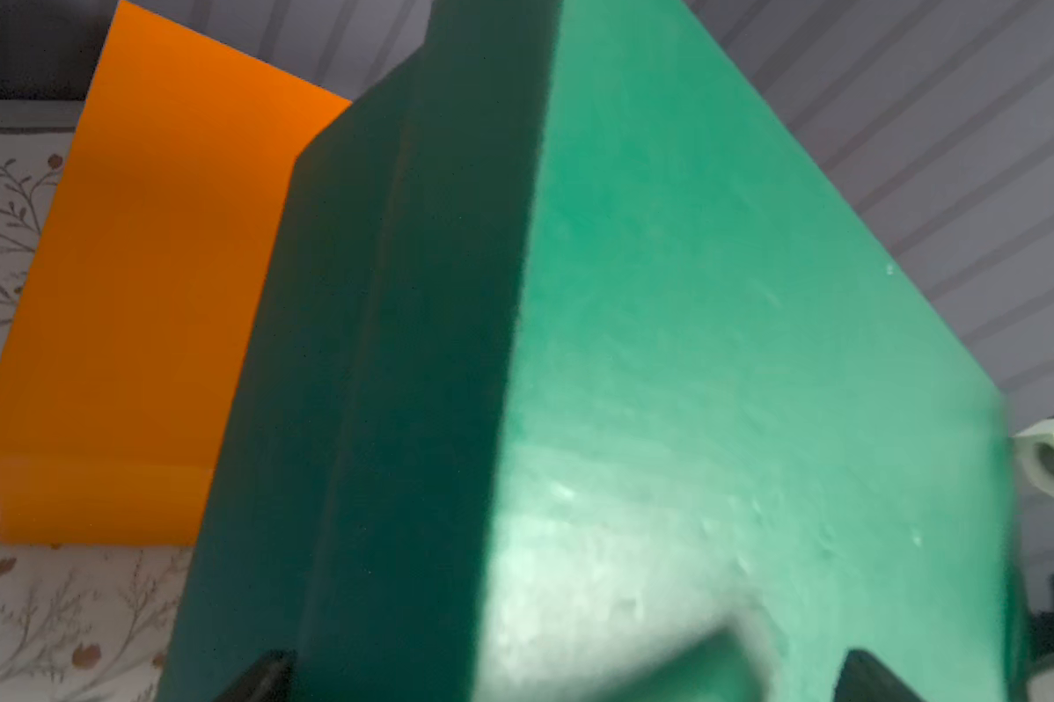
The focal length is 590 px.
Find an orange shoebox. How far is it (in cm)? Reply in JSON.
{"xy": [150, 276], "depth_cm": 26.7}
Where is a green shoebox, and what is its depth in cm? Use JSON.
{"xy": [635, 365], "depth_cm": 9.2}
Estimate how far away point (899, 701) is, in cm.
8.0
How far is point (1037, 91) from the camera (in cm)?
53.8
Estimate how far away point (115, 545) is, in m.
0.309
